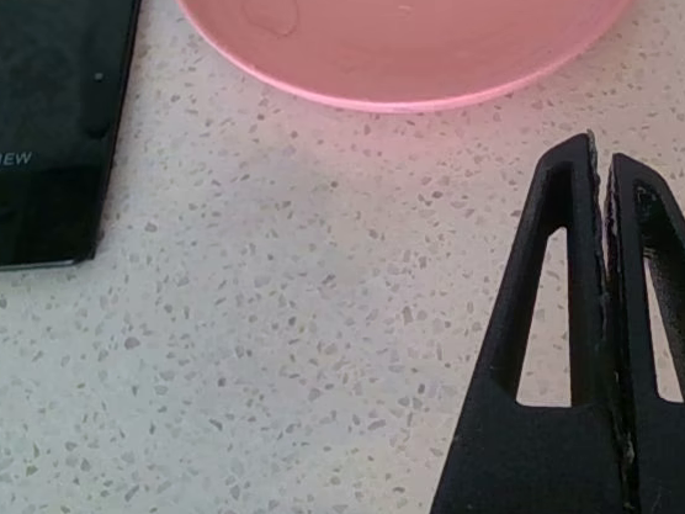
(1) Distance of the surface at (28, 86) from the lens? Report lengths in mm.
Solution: About 353 mm
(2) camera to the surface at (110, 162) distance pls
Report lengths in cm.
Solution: About 33.0 cm
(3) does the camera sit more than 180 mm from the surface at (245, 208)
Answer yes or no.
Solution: Yes
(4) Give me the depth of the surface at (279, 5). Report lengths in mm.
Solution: About 345 mm
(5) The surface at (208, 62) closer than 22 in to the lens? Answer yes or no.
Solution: Yes
